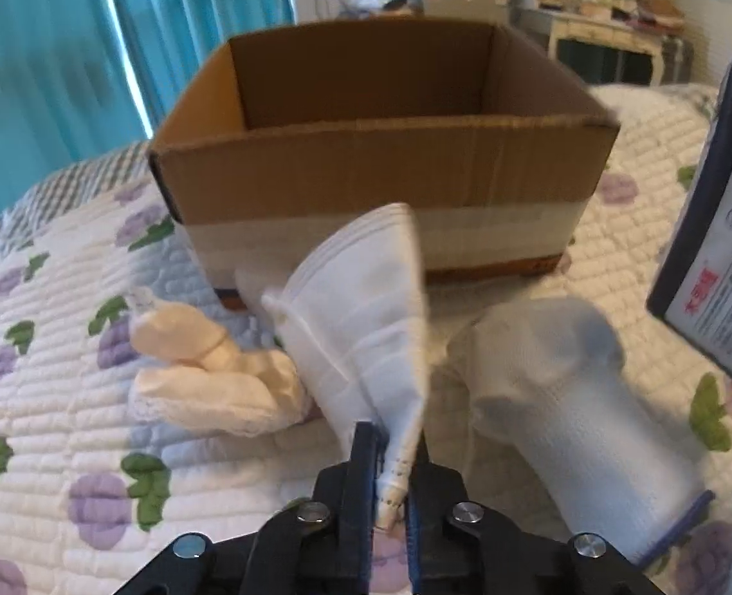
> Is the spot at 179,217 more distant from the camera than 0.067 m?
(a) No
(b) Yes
(b)
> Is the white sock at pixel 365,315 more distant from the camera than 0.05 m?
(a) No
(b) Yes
(b)
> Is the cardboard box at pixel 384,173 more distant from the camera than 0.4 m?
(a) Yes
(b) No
(b)
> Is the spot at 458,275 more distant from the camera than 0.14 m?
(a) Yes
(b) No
(a)
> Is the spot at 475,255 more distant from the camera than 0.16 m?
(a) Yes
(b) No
(a)
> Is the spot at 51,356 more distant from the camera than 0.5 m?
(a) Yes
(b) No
(b)
